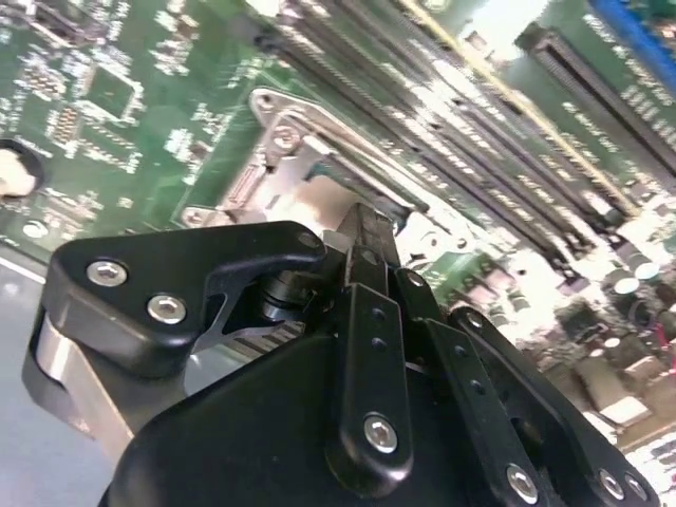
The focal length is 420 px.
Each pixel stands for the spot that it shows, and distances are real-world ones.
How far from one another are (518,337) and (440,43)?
139 millimetres

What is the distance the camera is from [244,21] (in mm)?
117

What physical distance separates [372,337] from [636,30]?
122mm

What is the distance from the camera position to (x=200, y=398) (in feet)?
0.207

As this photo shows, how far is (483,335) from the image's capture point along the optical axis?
11.3cm

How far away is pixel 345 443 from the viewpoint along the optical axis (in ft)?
0.195

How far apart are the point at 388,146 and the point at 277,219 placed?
5.0cm

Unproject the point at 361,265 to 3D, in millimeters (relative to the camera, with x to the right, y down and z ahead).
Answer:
(7, 4, 115)

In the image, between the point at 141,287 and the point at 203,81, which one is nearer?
the point at 141,287

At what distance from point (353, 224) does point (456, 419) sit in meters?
0.084

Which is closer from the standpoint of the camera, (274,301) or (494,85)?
(274,301)

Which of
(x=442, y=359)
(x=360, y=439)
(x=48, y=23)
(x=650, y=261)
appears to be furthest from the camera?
(x=650, y=261)

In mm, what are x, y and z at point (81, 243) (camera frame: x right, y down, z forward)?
(-45, -1, 74)

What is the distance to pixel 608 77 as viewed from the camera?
0.450ft

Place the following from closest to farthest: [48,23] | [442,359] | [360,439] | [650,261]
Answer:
[360,439] → [442,359] → [48,23] → [650,261]

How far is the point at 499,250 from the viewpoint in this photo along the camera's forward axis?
17.5cm

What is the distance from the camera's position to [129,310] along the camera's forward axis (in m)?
0.067

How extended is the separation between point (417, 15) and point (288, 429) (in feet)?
0.405

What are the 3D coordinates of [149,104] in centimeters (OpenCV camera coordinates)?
(-6.6, -5.2, 14.7)

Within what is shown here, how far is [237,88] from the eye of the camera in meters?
0.143

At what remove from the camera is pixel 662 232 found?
16.8 cm

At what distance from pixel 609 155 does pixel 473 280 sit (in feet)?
0.229

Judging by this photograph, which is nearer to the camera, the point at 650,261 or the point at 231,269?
the point at 231,269
